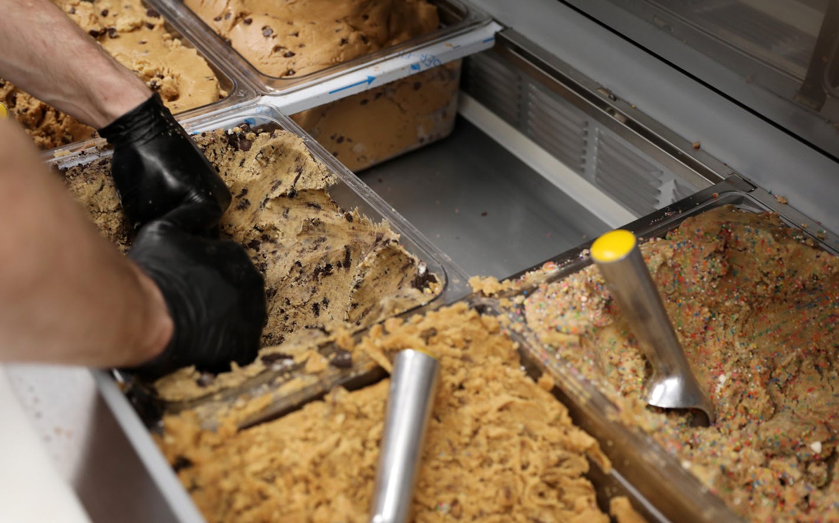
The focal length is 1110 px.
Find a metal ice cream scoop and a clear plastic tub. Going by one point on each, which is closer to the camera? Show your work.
Metal ice cream scoop: at (648, 323), depth ≈ 89.2 cm
Clear plastic tub: at (340, 193), depth ≈ 107.2 cm
Compare the depths: 89.2 < 107.2
Closer: metal ice cream scoop
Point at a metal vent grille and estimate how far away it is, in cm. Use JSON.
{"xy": [573, 136], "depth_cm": 124.0}
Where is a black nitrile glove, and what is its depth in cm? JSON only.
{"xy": [202, 298], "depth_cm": 87.6}
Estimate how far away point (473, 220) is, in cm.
127.1
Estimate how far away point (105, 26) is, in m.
1.340
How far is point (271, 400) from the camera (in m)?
0.865
